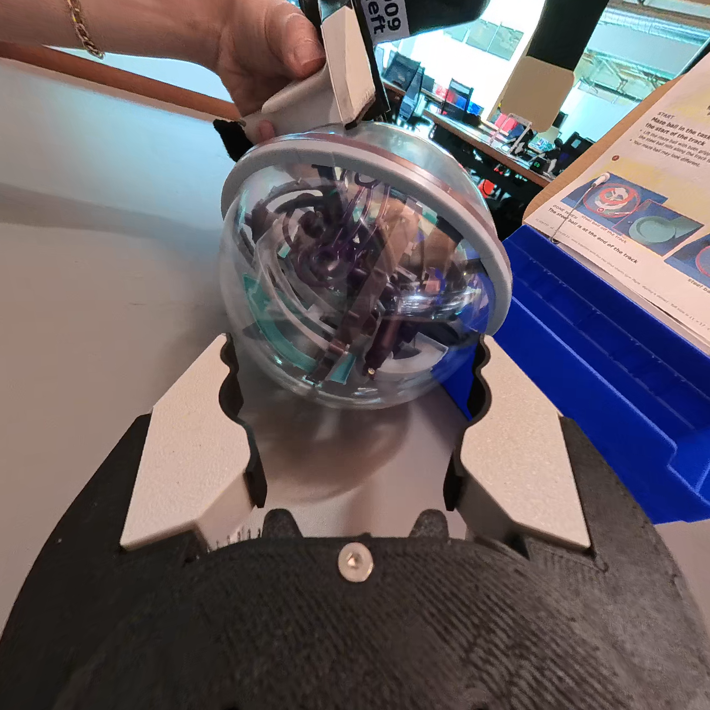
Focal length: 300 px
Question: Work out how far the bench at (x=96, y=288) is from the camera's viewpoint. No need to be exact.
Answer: 21 centimeters

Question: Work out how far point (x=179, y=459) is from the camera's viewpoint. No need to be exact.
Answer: 7 centimeters

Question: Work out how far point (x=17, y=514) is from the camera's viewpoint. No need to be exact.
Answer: 12 centimeters

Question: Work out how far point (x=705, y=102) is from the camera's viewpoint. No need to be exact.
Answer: 32 centimeters

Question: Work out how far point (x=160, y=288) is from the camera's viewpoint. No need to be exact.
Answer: 23 centimeters

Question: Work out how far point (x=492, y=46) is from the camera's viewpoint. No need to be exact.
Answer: 491 centimeters

